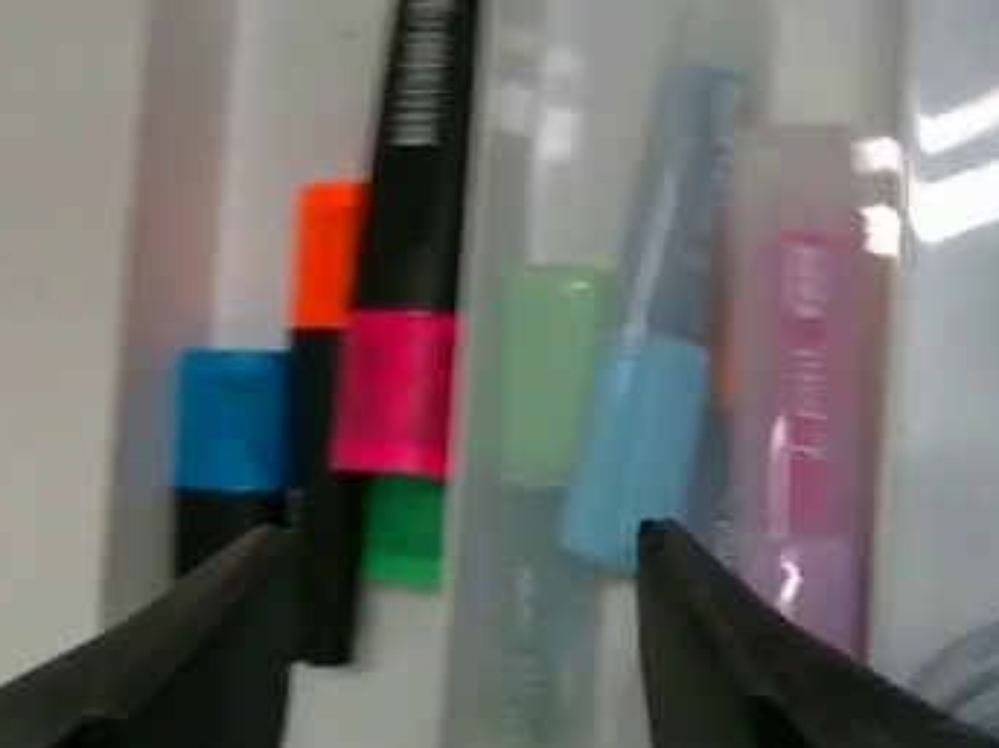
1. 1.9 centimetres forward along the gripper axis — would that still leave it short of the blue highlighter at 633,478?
Yes.
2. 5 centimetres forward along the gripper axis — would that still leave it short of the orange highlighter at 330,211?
Yes.
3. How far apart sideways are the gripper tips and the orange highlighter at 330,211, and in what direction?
Left: 3 centimetres.
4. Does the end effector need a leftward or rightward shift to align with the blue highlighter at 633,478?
Right.
